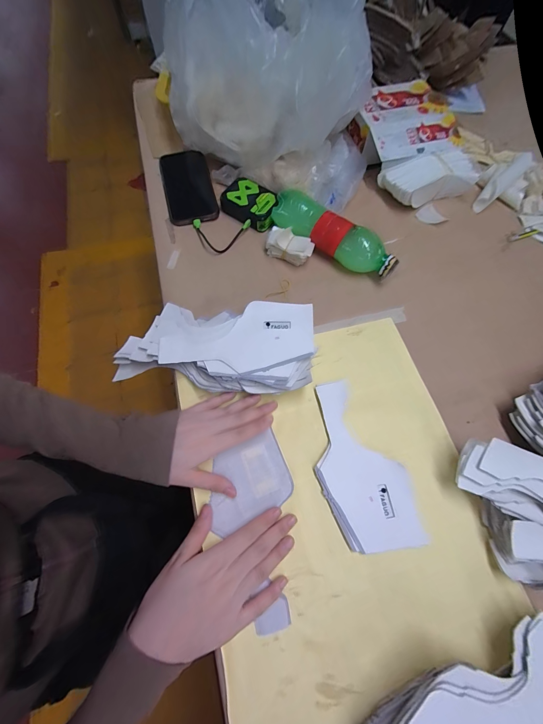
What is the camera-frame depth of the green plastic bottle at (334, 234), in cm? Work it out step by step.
Edges: (275, 204), (393, 269)
Physical span across the line of sight ≈ 20.6 cm
Apparent span = √((393 − 275)² + (269 − 204)²) = 135 px
Focal length ≈ 290 px
Distance from the camera = focal length × physical span ÷ apparent span = 290 × 20.6 ÷ 135 = 44.3 cm
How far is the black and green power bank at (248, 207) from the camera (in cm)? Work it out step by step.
Edges: (220, 195), (272, 223)
Physical span across the line of sight ≈ 9.8 cm
Apparent span = √((272 − 220)² + (223 − 195)²) = 59 px
Distance from the camera = focal length × physical span ÷ apparent span = 290 × 9.8 ÷ 59 = 48.2 cm
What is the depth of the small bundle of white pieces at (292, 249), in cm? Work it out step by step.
Edges: (266, 238), (312, 255)
Physical span across the line of sight ≈ 7.4 cm
Apparent span = √((312 − 266)² + (255 − 238)²) = 49 px
Distance from the camera = focal length × physical span ÷ apparent span = 290 × 7.4 ÷ 49 = 43.8 cm
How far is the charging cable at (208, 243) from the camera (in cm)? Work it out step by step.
Edges: (192, 225), (251, 224)
Physical span across the line of sight ≈ 9.6 cm
Apparent span = √((251 − 192)² + (225 − 224)²) = 59 px
Distance from the camera = focal length × physical span ÷ apparent span = 290 × 9.6 ÷ 59 = 47.2 cm
